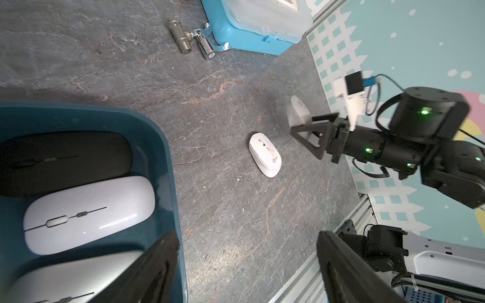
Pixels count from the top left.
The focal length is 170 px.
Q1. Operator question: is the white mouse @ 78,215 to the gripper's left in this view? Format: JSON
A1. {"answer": true}

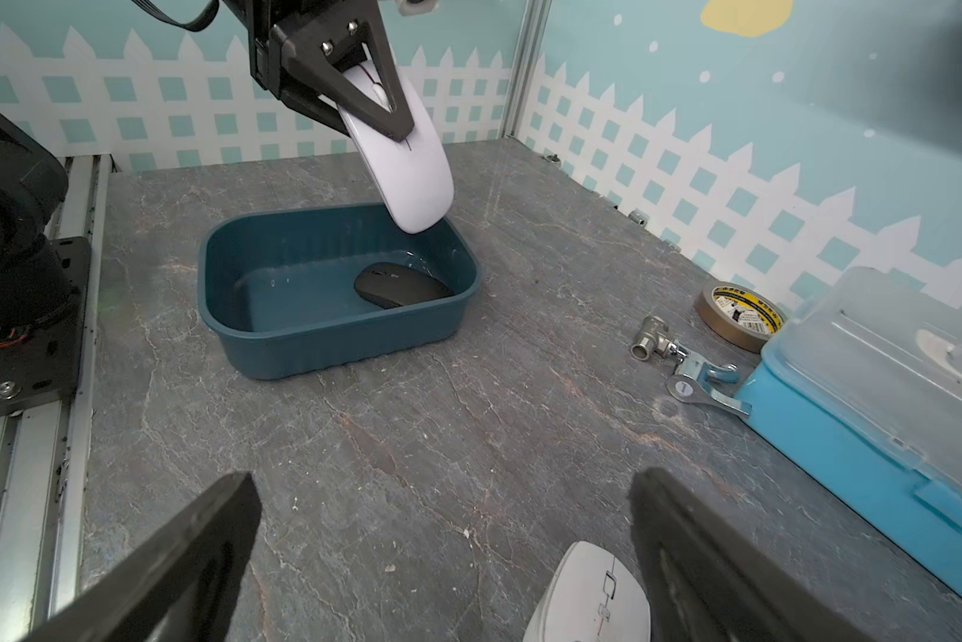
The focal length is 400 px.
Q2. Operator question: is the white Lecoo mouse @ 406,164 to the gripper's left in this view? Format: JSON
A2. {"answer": true}

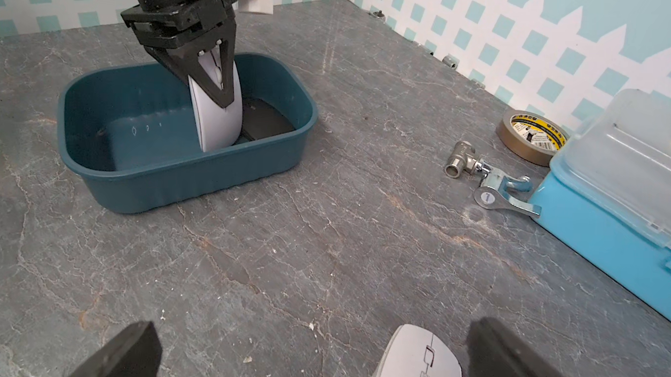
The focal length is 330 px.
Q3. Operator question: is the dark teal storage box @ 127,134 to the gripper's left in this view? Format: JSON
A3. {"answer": true}

